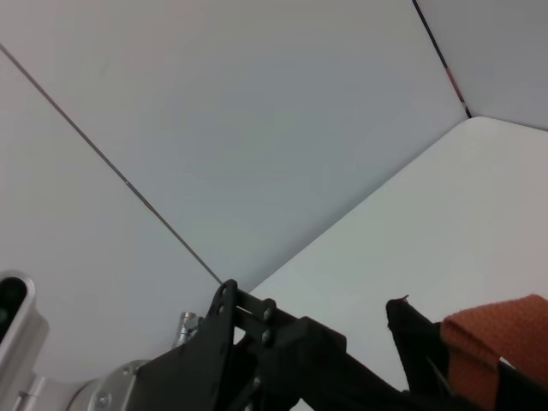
Which is farther out, the point at (303, 259) or the point at (510, 262)?
Answer:
the point at (303, 259)
Which is farther out, the point at (533, 175) or the point at (187, 269)?
Answer:
the point at (187, 269)
Depth of the point at (270, 50) from the viewer?
Answer:
59 centimetres
How far does the camera sit from the point at (485, 191)?
Answer:
55 centimetres
What's the camera depth reading for the point at (201, 139)?
Answer:
60 centimetres
Tell me how far it is between the point at (485, 191) and the point at (201, 139).
Answer:
32 centimetres
